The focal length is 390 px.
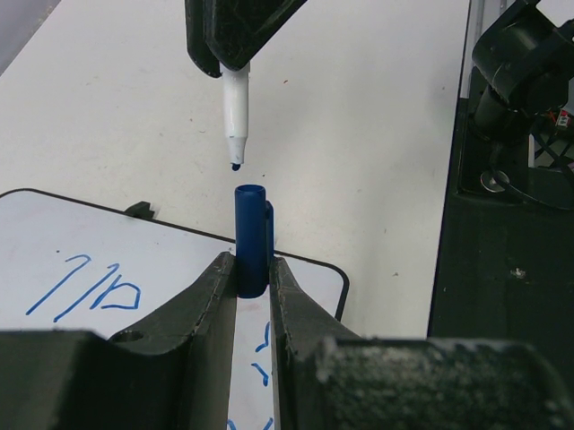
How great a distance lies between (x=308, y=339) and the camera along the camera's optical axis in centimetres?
7.2

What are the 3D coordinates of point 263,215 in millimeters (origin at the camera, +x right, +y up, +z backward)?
(-9, 0, -138)

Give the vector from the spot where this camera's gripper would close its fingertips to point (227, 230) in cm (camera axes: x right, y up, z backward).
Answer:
(-5.6, 0.0, -29.8)

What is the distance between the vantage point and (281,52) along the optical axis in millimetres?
579

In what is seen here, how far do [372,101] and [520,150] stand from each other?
0.184 m

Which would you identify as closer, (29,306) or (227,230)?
(29,306)

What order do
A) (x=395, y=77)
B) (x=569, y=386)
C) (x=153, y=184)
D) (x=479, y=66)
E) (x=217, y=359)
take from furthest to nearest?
(x=395, y=77) > (x=153, y=184) > (x=479, y=66) > (x=569, y=386) > (x=217, y=359)

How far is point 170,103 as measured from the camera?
55.0 cm

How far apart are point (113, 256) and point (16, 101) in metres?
0.399

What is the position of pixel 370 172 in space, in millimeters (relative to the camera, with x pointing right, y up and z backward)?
(99, 50, -469)

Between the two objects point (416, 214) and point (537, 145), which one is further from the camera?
point (537, 145)

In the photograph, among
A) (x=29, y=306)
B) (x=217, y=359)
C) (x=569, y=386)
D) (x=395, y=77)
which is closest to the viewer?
(x=217, y=359)

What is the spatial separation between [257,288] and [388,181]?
0.351 meters

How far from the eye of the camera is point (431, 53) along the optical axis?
1.817ft

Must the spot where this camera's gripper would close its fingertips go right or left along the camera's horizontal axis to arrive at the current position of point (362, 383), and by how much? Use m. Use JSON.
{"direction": "right", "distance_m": 0.020}

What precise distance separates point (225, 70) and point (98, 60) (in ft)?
1.982

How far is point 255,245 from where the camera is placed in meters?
0.138

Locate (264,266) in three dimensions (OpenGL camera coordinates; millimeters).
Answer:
(-9, -19, -141)

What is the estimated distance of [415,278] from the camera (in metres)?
0.405

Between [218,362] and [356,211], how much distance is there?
36.8 cm

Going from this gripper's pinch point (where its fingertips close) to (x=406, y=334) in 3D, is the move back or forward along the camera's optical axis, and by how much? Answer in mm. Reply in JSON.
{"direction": "forward", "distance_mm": 231}

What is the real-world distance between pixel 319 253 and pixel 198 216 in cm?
15.0

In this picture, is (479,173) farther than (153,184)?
No

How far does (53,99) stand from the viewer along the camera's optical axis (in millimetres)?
577

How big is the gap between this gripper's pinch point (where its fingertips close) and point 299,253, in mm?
281

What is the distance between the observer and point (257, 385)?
0.269m

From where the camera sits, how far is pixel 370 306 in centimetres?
39.4
